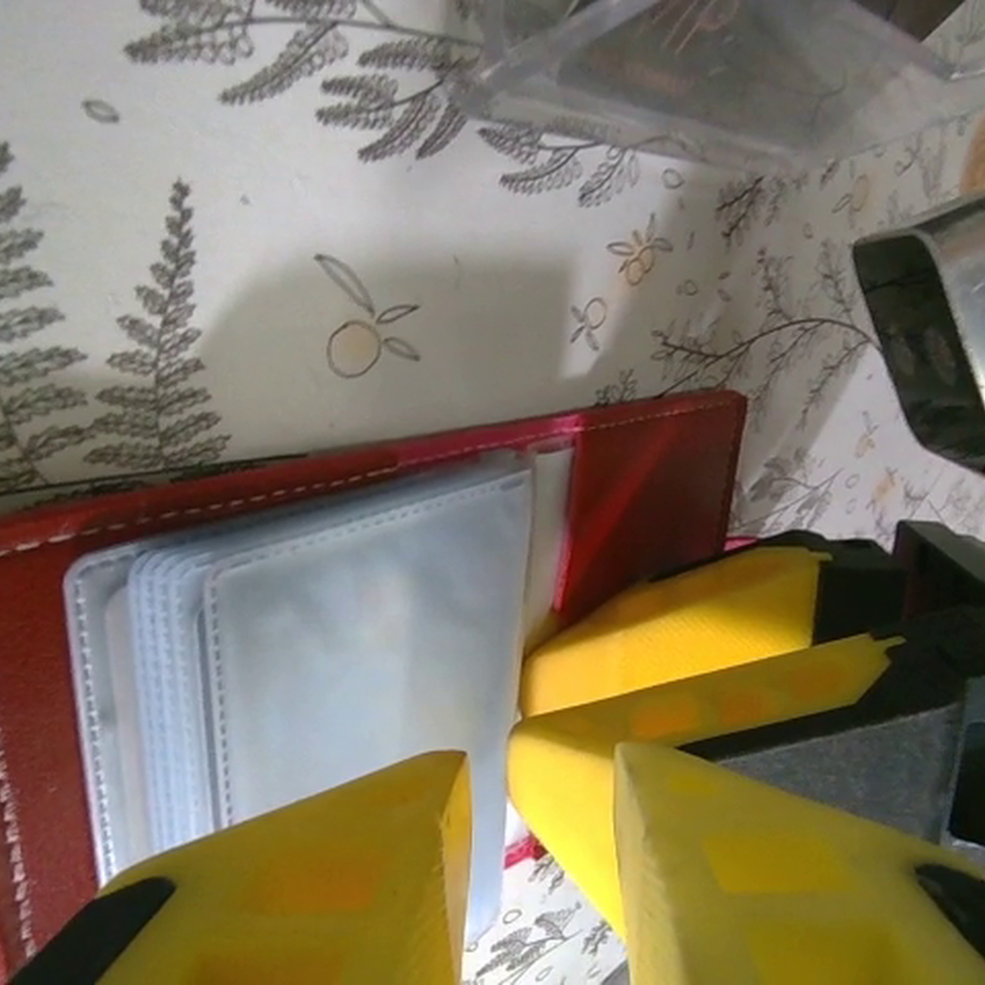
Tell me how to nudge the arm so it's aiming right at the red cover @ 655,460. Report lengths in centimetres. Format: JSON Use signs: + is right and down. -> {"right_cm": 2.5, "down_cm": -0.4}
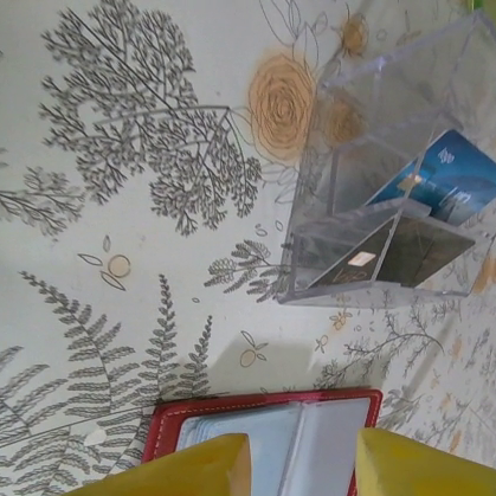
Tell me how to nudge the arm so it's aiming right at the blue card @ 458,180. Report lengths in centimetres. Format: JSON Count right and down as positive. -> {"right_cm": 7.1, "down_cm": -2.4}
